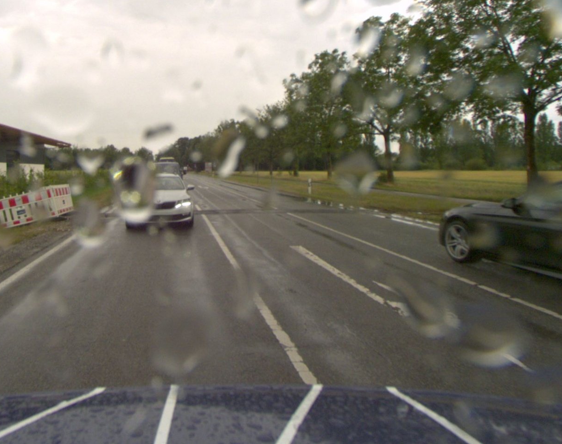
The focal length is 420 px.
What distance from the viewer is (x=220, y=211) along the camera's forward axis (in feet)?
51.4

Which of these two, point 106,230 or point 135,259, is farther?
point 106,230

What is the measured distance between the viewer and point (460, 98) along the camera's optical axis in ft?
71.9

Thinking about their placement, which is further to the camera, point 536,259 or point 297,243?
point 297,243

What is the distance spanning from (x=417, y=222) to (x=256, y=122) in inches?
2467

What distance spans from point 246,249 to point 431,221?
742 centimetres

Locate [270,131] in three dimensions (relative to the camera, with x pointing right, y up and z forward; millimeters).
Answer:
(-2007, 12834, 60282)

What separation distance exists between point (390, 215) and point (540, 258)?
976cm

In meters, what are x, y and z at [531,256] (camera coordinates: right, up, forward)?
(2.94, -0.36, 6.26)

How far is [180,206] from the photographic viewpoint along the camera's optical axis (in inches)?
412

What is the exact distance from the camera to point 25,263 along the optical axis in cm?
722

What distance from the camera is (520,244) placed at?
6.46m

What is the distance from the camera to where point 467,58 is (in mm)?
22019

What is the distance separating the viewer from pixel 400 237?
1091 centimetres

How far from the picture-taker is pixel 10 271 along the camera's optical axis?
6.69 metres

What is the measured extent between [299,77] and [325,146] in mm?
14579

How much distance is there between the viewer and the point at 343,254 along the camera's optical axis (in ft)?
28.0

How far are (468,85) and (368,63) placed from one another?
899 cm

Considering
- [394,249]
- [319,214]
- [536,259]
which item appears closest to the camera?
[536,259]

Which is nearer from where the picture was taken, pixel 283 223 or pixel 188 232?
pixel 188 232

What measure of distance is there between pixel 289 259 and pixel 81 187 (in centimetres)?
3042

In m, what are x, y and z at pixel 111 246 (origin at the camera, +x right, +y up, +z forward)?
(-3.67, -0.57, 8.60)

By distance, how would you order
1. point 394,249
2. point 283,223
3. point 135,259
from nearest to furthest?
point 135,259 < point 394,249 < point 283,223
